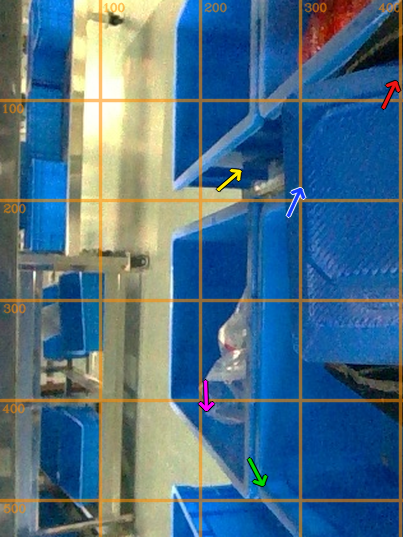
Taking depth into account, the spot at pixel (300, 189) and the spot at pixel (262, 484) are 54 centimetres apart.
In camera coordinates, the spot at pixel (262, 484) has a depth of 56 centimetres.
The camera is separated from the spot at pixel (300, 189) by 7 centimetres.
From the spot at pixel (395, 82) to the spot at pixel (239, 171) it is 85 centimetres.
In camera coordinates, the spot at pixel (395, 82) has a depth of 7 centimetres.
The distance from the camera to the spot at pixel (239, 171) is 91 centimetres.
